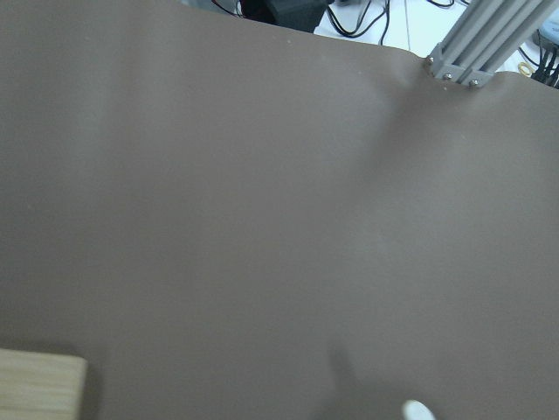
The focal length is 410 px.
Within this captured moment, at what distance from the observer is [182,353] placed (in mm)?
302

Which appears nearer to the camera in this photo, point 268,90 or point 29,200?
point 29,200

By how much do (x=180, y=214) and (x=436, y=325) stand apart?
0.239 meters

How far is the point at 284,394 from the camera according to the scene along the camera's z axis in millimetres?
305

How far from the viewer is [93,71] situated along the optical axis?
376mm

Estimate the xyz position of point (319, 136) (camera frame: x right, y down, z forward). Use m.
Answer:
(0.039, -0.074, 0.400)

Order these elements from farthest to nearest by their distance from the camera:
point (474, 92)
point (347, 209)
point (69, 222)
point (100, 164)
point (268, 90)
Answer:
point (474, 92) > point (268, 90) > point (347, 209) > point (100, 164) > point (69, 222)

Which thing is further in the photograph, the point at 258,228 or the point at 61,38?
the point at 61,38

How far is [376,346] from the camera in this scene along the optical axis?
333 millimetres

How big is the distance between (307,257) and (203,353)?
115 millimetres

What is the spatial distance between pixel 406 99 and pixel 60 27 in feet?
1.166

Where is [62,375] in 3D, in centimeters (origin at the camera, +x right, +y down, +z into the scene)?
(-14.5, 10.8, 26.9)

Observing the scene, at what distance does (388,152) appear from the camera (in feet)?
1.345

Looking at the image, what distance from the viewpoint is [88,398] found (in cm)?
27.9

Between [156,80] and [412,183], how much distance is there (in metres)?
0.267

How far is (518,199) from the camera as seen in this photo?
1.384 ft

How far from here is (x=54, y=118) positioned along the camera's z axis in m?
0.351

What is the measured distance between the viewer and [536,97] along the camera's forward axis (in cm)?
48.6

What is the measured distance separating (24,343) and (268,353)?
17.4 cm

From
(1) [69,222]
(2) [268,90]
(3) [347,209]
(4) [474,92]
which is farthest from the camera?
(4) [474,92]

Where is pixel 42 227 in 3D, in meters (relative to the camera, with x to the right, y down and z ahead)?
(-0.185, 0.011, 0.315)

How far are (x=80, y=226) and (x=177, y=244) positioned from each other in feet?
0.251

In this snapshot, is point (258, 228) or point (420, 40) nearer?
point (258, 228)
